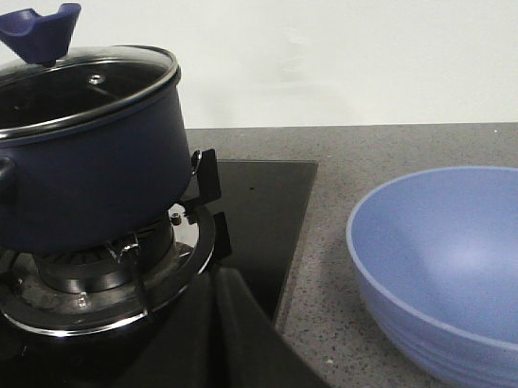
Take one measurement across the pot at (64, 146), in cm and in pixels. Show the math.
True span ~ 14.2 cm
Opposite edges: (51, 15), (51, 251)
Span in the image = 251 - 15 = 236 px
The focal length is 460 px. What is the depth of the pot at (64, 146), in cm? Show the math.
Depth = focal length * true span / span in the image = 460 * 14.2 / 236 = 27.7 cm
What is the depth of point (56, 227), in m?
0.279
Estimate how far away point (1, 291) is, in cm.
35.8
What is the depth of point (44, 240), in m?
0.285
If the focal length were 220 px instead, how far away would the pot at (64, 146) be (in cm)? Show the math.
Depth = focal length * true span / span in the image = 220 * 14.2 / 236 = 13.2 cm
